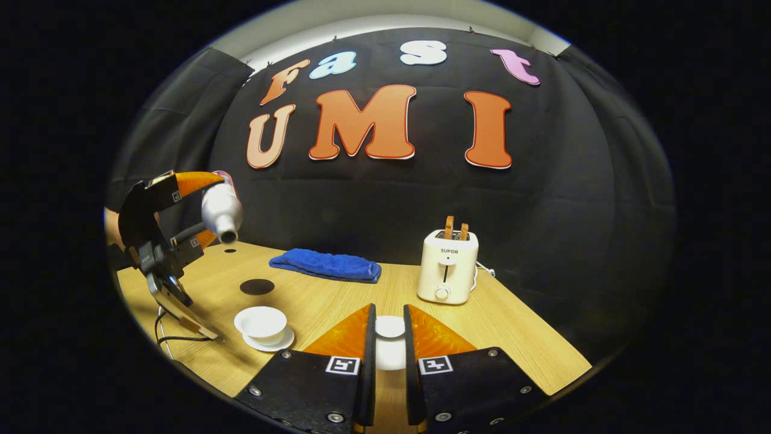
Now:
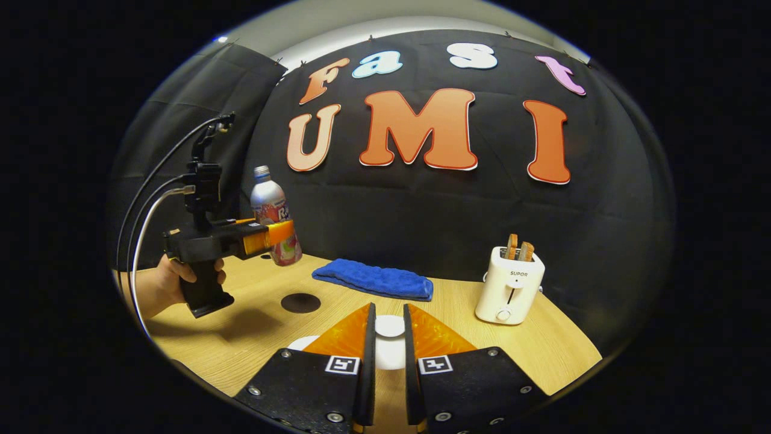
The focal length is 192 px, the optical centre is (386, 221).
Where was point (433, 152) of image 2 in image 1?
[374, 144]
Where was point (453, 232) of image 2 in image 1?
[395, 218]
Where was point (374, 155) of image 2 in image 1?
[321, 149]
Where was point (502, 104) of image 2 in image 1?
[443, 97]
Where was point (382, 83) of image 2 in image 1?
[335, 82]
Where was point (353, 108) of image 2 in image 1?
[306, 107]
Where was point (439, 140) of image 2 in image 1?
[379, 132]
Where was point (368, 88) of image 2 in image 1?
[322, 88]
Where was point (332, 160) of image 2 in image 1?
[286, 156]
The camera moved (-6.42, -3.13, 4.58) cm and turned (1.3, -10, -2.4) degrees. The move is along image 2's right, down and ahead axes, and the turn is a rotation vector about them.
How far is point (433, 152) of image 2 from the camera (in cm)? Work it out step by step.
In image 1: (374, 144)
Lens distortion: too large to triangulate
Depth ≈ 50.4 cm
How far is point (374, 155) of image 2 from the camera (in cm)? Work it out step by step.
In image 1: (321, 149)
Lens distortion: too large to triangulate
Depth ≈ 58.3 cm
